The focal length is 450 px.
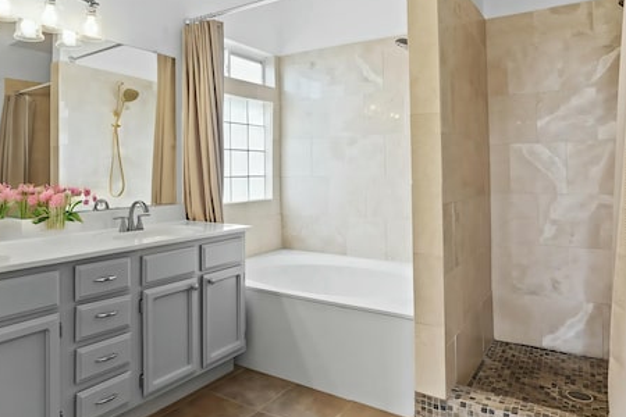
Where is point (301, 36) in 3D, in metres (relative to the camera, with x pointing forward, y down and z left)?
(3.85, -1.49, 0.11)

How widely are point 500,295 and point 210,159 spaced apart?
2.10 m

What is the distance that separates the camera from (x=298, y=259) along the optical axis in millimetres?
3702

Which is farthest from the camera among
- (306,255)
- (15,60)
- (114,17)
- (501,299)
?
(306,255)

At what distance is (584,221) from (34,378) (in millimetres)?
2960

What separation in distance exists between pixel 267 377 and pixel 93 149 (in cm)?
170

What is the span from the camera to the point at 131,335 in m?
2.08

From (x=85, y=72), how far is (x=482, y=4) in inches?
97.8

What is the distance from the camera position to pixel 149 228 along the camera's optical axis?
107 inches

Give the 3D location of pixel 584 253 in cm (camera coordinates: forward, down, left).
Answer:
(282, 27, -162)

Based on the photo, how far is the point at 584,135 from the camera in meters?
2.76

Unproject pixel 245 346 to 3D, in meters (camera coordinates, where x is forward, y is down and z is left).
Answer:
(2.84, 0.86, 0.42)

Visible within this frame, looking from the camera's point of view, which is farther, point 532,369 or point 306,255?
point 306,255

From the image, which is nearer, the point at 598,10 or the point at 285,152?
the point at 598,10

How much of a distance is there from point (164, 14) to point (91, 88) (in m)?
0.74

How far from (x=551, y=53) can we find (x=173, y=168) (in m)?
2.52

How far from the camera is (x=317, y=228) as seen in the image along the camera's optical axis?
3908mm

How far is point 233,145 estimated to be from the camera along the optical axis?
12.3ft

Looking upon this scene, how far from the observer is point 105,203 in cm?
262

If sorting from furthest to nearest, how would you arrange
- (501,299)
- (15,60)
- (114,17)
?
(501,299) → (114,17) → (15,60)

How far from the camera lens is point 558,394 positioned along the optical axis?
2.35 meters

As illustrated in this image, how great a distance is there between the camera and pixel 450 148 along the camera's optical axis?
2236 mm

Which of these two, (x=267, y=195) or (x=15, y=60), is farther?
(x=267, y=195)
